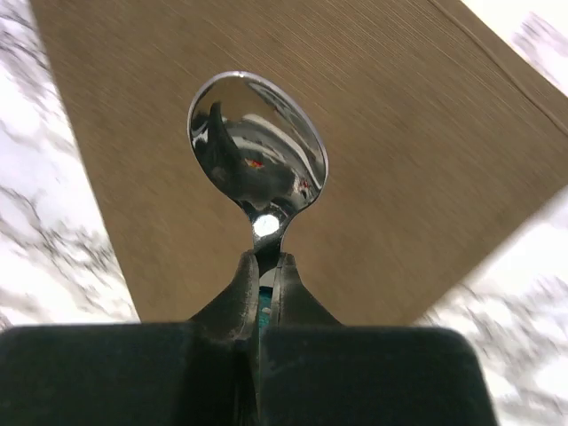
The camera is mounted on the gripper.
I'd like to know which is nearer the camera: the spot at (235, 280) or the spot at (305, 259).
The spot at (235, 280).
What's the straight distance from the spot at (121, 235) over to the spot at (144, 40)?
About 5.4 inches.
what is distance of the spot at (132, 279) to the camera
About 10.7 inches.
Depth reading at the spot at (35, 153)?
About 9.8 inches.
